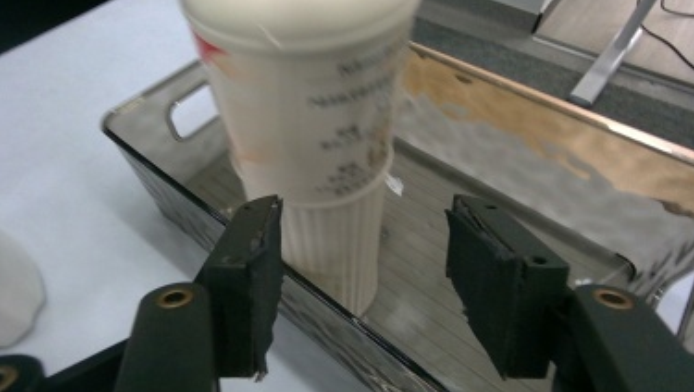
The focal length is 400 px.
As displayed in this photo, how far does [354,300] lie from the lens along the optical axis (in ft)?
0.663

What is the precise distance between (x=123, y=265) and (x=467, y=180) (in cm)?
22.4

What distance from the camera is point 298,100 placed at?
0.108 metres

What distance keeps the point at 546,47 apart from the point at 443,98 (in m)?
1.441

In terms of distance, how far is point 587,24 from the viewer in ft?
4.957

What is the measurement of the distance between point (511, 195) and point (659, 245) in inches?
3.10

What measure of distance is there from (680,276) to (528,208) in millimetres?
88

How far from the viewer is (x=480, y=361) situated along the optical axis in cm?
20.3

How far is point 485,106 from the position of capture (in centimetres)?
23.0

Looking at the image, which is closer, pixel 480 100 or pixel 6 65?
pixel 480 100

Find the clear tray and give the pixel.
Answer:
(532, 148)

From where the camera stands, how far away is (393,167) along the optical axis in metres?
0.279

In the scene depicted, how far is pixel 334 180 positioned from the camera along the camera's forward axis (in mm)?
135

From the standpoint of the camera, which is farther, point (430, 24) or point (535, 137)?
point (430, 24)

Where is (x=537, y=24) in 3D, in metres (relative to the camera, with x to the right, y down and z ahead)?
(0.692, -0.624, 1.497)

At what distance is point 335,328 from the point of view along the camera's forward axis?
0.521ft

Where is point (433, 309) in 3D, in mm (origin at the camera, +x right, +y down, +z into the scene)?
(47, 62, 219)

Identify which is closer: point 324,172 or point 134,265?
point 324,172
